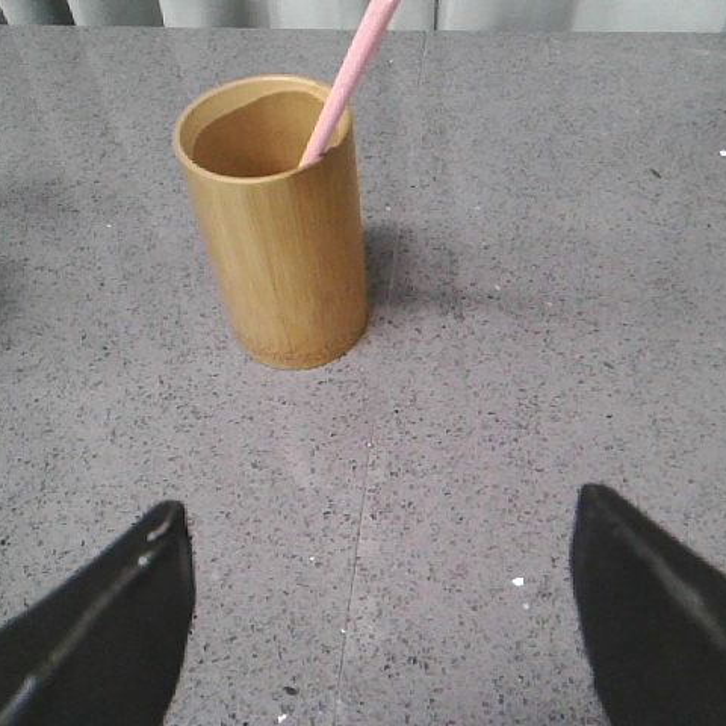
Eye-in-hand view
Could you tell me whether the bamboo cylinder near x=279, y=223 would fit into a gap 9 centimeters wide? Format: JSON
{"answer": true}
